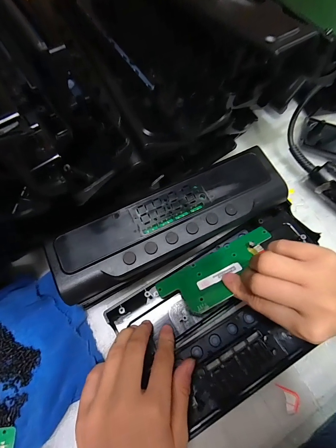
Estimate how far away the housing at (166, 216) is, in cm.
24.1
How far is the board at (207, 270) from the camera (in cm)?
25.3
